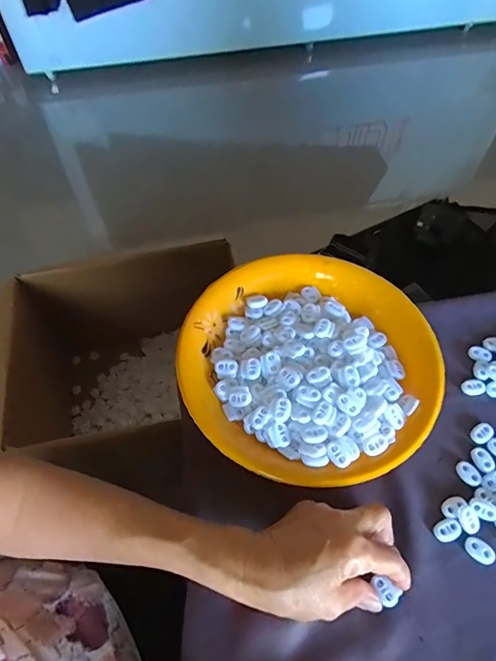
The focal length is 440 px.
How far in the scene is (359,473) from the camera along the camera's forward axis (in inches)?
13.85

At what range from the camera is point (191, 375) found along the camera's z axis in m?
0.410

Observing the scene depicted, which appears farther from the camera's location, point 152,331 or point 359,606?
point 152,331

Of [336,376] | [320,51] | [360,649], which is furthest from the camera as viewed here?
[320,51]

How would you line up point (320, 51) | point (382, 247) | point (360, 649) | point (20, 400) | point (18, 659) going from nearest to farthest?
point (18, 659) < point (360, 649) < point (382, 247) < point (20, 400) < point (320, 51)

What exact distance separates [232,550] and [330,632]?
4.06 inches

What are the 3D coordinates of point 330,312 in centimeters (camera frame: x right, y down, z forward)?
(8.4, -1.9, 44.8)

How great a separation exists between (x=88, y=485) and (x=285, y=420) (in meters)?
0.166

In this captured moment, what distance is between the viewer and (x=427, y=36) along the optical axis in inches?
84.26

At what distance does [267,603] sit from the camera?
0.936ft

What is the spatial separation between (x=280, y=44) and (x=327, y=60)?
24.5cm

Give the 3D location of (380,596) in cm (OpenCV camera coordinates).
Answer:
(10.0, 20.2, 33.0)

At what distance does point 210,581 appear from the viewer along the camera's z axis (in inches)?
11.49

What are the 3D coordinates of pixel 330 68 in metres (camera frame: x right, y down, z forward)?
(0.424, -1.345, 2.235)

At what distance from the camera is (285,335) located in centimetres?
43.0

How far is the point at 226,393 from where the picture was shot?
0.402 m

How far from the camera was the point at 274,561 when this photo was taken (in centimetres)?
29.3

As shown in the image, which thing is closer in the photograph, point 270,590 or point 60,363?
point 270,590

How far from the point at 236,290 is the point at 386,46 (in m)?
2.291

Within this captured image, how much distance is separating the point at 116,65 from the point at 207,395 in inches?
85.75

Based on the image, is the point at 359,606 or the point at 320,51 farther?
the point at 320,51

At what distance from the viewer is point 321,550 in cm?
29.3

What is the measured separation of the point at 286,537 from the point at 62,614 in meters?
0.183
